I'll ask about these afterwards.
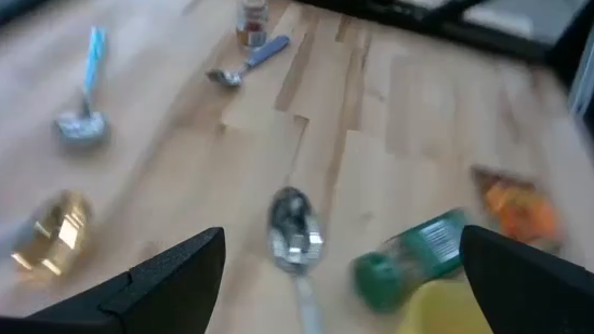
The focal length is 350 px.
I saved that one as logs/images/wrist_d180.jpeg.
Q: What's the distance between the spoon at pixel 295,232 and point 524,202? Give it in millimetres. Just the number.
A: 241
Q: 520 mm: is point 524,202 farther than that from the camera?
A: no
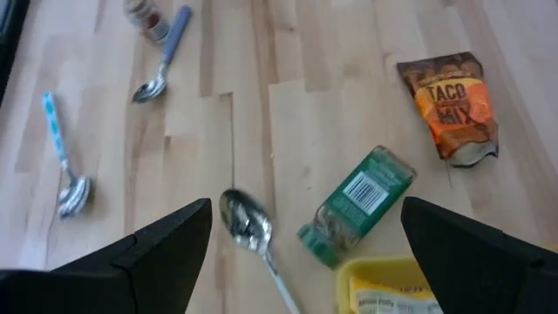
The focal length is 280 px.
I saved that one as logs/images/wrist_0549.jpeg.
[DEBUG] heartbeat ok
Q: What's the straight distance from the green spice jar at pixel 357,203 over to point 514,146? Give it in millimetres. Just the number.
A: 164
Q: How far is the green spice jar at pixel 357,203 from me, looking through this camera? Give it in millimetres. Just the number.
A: 229
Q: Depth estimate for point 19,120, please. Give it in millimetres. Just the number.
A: 396
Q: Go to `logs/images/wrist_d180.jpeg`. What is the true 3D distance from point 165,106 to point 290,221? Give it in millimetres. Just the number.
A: 197
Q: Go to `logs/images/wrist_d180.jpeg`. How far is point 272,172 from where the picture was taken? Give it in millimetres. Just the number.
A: 335
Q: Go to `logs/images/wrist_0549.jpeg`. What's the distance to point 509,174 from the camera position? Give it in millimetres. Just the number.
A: 252
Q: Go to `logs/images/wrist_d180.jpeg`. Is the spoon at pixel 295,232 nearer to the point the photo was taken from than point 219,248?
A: no
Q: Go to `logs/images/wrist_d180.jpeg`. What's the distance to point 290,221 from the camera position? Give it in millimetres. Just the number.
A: 273
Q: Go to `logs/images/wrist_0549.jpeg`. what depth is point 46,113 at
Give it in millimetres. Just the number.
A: 389
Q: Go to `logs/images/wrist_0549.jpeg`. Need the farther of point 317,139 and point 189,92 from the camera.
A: point 189,92
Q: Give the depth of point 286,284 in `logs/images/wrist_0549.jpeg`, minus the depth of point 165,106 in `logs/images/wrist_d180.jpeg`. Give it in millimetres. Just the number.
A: -112
